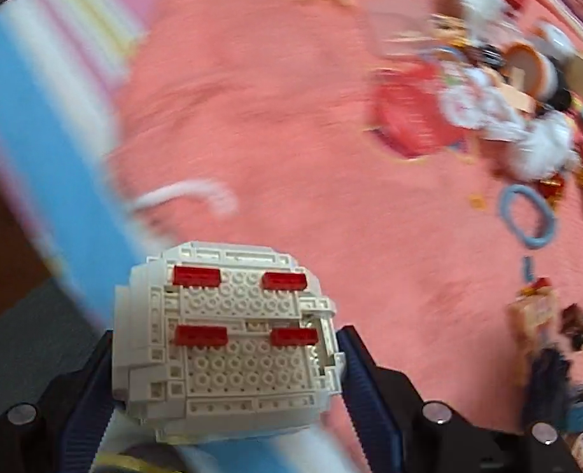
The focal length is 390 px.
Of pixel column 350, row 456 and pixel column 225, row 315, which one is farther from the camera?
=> pixel column 350, row 456
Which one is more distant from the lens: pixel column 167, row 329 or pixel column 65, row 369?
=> pixel column 65, row 369
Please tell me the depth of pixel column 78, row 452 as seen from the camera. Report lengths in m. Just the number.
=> 0.067
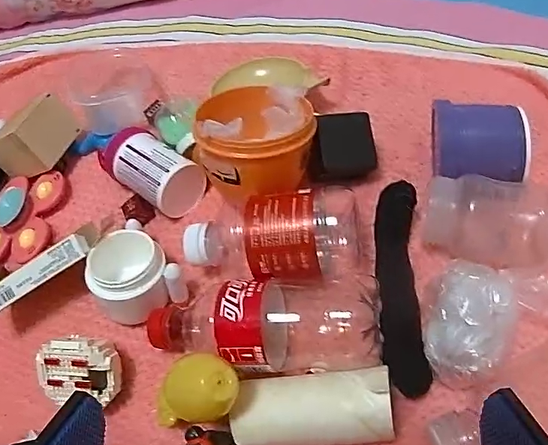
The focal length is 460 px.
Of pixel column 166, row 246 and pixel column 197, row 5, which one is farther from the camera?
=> pixel column 197, row 5
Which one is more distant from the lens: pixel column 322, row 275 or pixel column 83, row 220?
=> pixel column 83, row 220
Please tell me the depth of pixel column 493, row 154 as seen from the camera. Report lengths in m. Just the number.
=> 0.319
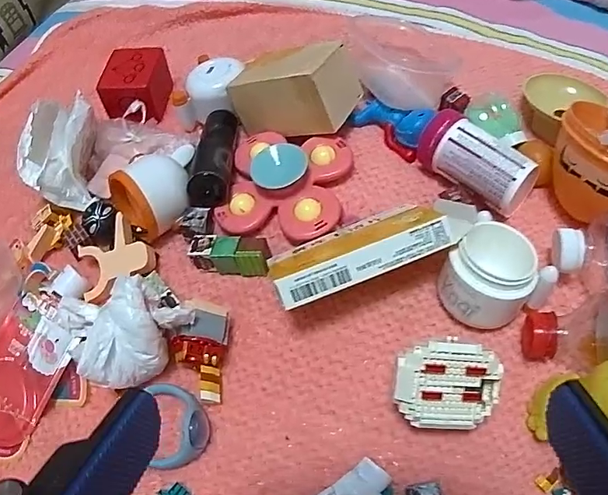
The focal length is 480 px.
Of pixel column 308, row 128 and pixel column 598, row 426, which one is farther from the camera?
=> pixel column 308, row 128
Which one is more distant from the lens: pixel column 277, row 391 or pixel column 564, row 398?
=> pixel column 277, row 391
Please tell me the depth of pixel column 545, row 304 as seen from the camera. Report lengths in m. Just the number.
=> 0.317
